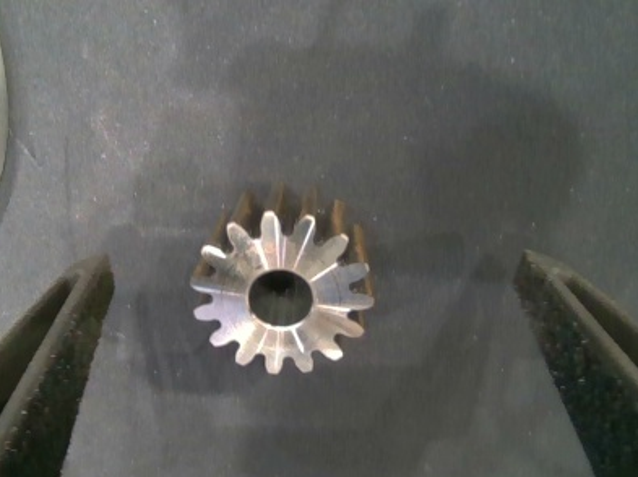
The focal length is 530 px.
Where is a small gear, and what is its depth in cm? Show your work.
Pixel: (275, 286)
Endpoints: (202, 292), (367, 268)
Span in the image = sqrt((367 - 202)**2 + (292 - 268)**2) = 167 px
Physical span ~ 3.7 cm
Depth = focal length * physical span / span in the image = 530 * 3.7 / 167 = 11.7 cm
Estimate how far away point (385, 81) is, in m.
0.12
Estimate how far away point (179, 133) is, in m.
0.13
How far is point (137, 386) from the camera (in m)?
0.17
